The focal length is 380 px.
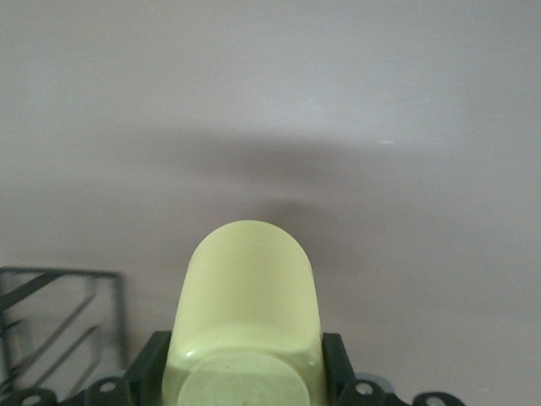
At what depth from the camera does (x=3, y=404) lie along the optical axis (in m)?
0.10

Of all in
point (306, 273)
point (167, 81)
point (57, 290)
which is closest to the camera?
point (306, 273)

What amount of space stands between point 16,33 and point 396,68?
0.33 m

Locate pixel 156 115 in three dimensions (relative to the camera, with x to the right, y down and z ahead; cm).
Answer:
(-10.0, -7.6, 33.3)

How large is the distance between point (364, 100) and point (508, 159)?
0.435 ft

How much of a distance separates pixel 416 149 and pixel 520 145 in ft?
0.28

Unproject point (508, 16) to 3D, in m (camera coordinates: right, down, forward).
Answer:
(0.187, -0.147, 0.296)

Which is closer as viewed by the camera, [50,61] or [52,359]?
[50,61]

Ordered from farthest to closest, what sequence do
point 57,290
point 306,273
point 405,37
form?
point 57,290
point 405,37
point 306,273

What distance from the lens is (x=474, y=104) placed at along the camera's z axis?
0.31 meters

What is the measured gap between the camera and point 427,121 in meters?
0.32

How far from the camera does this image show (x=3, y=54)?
334 mm

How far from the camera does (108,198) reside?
1.151 ft

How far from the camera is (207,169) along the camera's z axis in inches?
13.32

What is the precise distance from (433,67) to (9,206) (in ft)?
1.32

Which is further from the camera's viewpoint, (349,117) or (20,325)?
(20,325)

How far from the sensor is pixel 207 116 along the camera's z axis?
0.33 metres

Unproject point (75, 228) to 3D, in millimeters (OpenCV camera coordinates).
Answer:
(-186, 25, 360)

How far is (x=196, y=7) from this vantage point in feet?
1.03

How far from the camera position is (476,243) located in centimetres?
33.1

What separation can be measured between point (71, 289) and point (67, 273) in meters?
0.02

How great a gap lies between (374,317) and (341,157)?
0.15 metres

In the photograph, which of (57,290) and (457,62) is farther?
(57,290)
